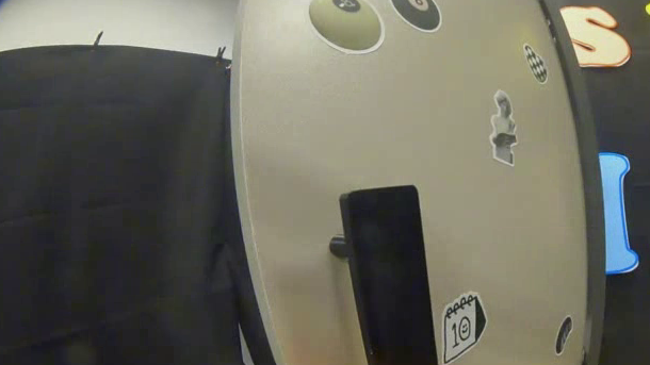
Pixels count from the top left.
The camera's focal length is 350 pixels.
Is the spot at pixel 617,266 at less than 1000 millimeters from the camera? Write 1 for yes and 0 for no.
1
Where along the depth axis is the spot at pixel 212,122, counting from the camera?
126 centimeters.
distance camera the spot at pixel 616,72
58 centimeters.
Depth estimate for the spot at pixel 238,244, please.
119 centimeters.
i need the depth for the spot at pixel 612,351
52 centimeters.
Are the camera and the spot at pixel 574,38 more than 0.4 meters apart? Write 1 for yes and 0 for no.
1
